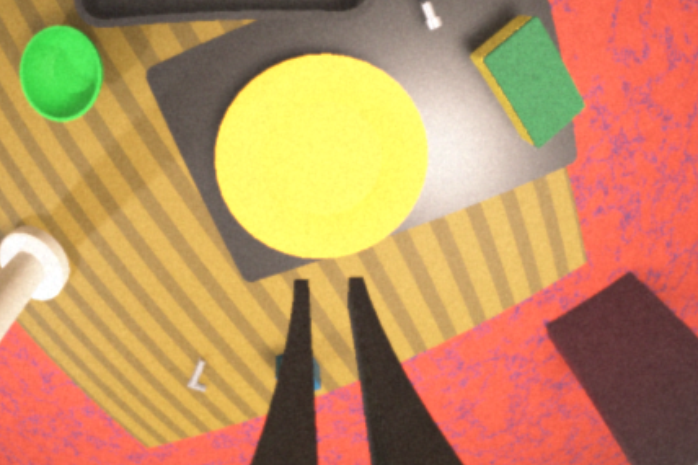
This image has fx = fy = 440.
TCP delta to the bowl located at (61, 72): 10 in to the left, 3 in up, 9 in forward
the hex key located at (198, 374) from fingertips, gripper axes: 5 in to the left, 12 in down, 9 in forward
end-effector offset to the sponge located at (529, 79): 8 in to the right, 3 in up, 8 in forward
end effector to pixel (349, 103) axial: 9 in
